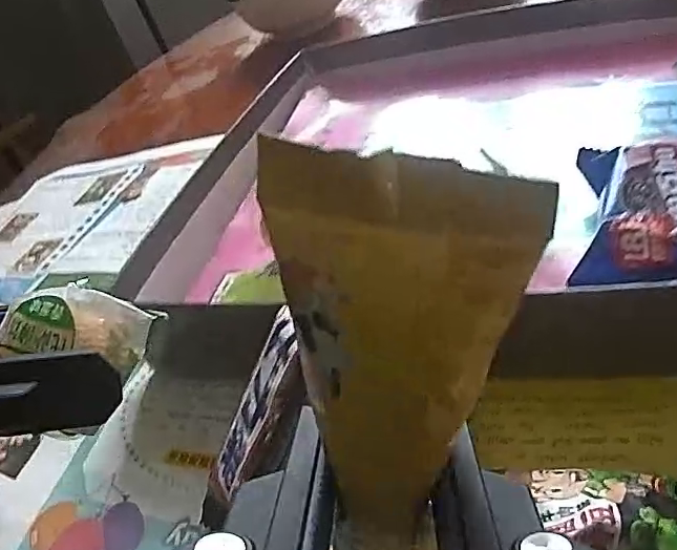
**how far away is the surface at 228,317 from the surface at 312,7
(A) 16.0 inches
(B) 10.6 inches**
A

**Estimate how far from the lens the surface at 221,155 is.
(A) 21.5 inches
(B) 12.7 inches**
B

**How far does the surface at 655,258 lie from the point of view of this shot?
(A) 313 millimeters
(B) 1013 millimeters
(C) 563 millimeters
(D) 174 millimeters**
D

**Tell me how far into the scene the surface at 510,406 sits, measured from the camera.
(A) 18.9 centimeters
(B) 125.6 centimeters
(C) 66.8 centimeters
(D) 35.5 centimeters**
A

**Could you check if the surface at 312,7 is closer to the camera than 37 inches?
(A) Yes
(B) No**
A

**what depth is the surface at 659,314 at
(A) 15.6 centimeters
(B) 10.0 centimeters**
A

